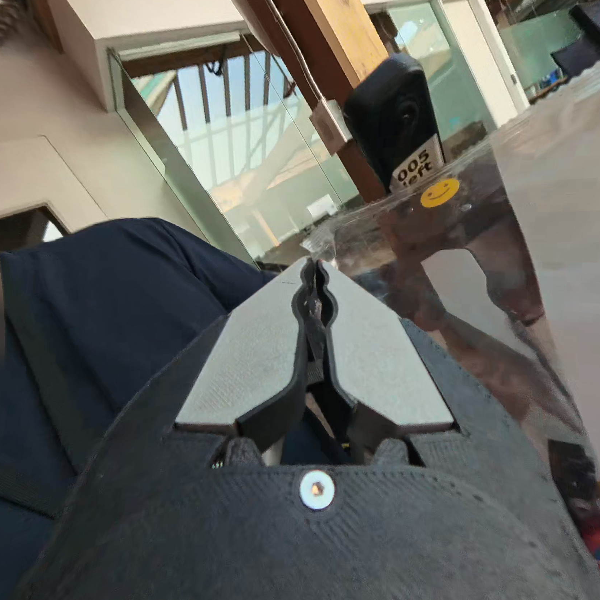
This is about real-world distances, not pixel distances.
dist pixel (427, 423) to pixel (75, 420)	11.1 inches
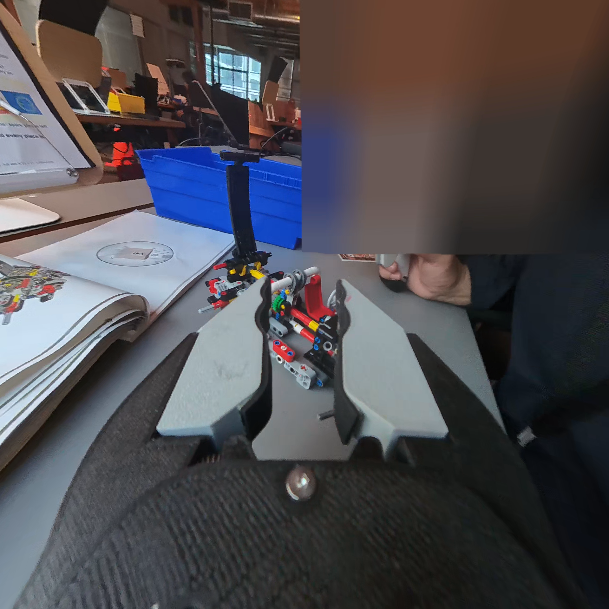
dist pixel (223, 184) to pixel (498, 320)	18.2 inches
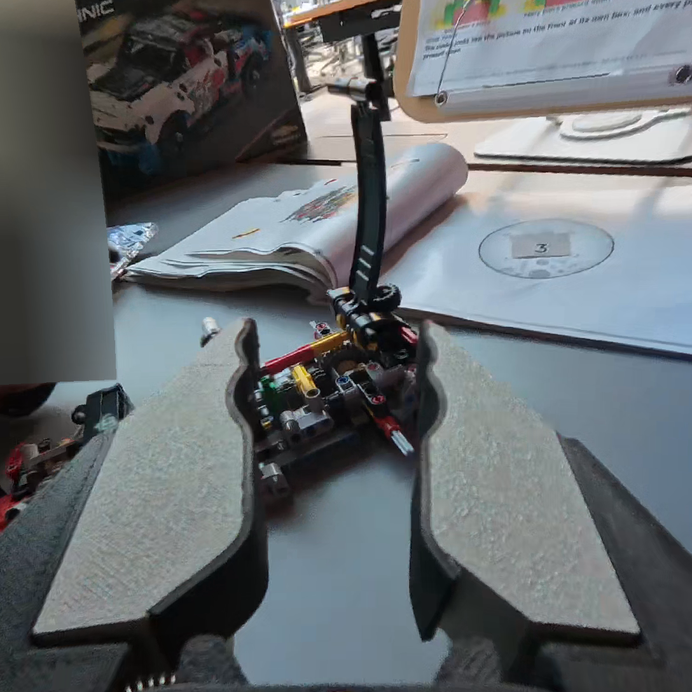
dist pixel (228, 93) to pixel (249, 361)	30.9 inches
